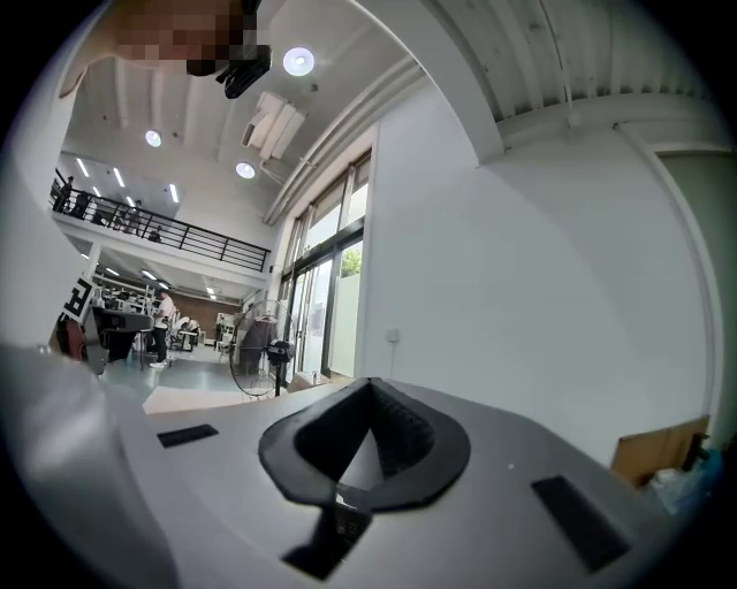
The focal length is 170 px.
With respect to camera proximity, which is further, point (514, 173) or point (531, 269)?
point (514, 173)

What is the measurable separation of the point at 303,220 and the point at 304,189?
0.914 meters

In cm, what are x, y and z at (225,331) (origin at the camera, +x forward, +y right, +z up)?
(483.3, -498.2, -136.0)

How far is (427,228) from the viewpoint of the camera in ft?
3.903

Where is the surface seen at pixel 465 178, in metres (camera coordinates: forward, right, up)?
(1.028, 0.679, 0.815)

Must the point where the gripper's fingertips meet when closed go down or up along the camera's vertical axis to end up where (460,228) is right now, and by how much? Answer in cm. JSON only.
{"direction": "up", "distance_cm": 46.5}

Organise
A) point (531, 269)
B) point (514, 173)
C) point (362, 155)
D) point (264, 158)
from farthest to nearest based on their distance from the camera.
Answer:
point (264, 158)
point (362, 155)
point (514, 173)
point (531, 269)

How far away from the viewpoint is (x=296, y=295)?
11.539 ft

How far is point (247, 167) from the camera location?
10.637 ft

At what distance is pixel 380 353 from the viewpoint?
1.248 metres

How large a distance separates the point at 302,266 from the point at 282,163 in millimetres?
2970

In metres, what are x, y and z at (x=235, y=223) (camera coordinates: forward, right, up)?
(4.254, -4.081, 2.062)

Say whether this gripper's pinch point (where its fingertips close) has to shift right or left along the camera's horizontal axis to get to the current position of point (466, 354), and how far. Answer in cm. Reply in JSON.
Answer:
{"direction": "right", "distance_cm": 52.2}

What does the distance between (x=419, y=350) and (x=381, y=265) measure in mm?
748

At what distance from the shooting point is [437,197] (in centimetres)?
118.1

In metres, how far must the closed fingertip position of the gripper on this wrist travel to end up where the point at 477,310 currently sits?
0.949

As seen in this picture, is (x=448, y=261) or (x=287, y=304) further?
(x=287, y=304)

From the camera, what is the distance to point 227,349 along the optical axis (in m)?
4.654

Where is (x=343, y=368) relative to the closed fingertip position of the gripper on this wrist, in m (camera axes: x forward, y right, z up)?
(1.901, -0.328, -0.884)

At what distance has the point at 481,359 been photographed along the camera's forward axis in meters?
0.778

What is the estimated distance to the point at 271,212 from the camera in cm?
472.5

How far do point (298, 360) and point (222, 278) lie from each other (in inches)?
137.70

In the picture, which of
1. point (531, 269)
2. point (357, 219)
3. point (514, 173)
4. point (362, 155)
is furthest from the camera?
point (362, 155)

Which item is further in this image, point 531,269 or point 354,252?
point 354,252

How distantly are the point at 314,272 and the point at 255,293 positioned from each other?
360.7cm

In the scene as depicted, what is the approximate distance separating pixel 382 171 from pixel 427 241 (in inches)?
47.61

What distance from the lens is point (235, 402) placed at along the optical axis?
6.475 feet
